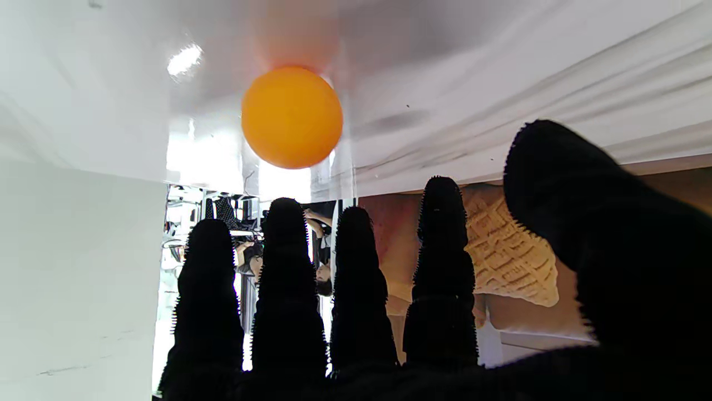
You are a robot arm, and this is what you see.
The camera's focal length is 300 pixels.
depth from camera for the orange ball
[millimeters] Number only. 106
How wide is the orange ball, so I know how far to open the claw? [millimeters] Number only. 37
